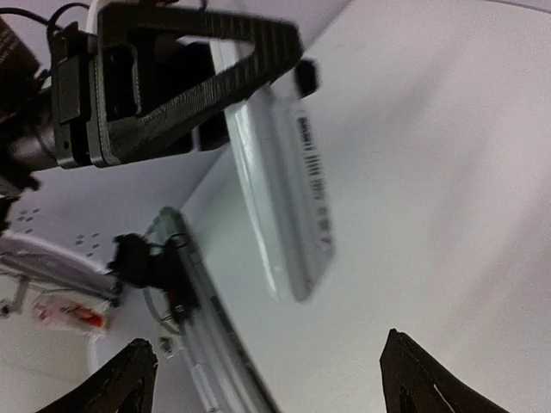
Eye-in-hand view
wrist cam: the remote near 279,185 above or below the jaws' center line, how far Shift 4.4 cm up to line up.
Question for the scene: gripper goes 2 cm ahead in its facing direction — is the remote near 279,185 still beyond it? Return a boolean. true
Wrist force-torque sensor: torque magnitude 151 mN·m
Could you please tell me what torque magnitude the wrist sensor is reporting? 151 mN·m
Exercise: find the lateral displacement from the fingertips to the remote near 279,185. 0.5 cm to the right, approximately.
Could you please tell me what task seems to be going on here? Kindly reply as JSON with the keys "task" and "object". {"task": "holding or moving an object above a white surface with a robot arm", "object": "long white object with dark markings"}
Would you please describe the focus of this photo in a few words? Soft and somewhat blurry
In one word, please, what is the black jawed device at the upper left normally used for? Gripping
